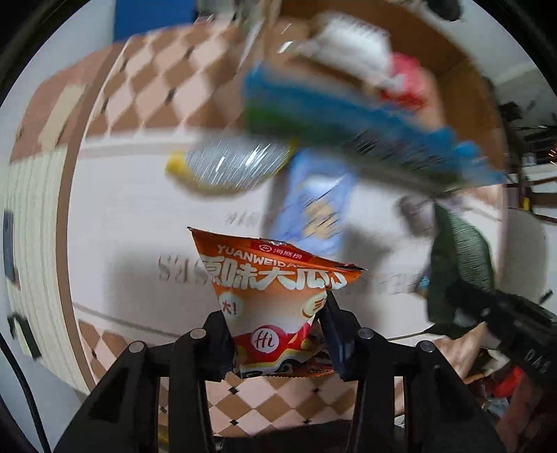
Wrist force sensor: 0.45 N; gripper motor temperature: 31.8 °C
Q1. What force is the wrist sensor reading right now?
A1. 0.45 N

Q2. Need the closer of the orange snack bag at (x=274, y=289) and the surface at (x=311, y=418) to the camera.
A2. the orange snack bag at (x=274, y=289)

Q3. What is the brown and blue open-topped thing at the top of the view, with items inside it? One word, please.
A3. Box

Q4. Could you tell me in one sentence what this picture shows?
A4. A black gripper holds a shiny packet above a patterned cloth, with an open box of items and a few other packages around it.

Q5. Work out how far the surface at (x=101, y=312) is from the camera's viewpoint.
A5. 19.4 centimetres

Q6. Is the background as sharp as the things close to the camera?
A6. No, it's blurrier

